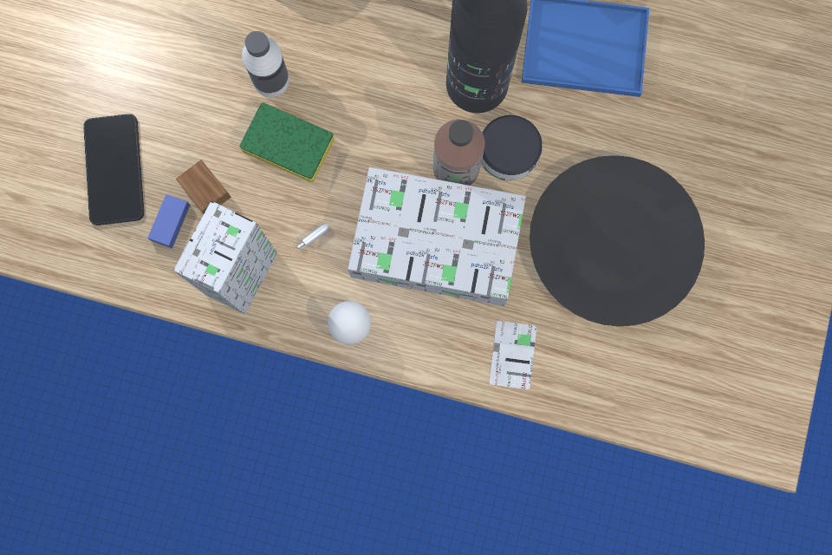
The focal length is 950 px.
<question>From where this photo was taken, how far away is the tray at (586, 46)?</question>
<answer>approximately 134 cm</answer>
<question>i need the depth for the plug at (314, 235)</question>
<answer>approximately 128 cm</answer>
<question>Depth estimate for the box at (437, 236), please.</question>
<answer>approximately 123 cm</answer>
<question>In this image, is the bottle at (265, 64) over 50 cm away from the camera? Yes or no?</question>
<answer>yes</answer>
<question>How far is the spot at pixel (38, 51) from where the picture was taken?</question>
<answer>approximately 134 cm</answer>
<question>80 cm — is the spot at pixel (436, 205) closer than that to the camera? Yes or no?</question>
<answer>no</answer>
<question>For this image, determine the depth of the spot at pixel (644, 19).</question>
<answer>approximately 135 cm</answer>
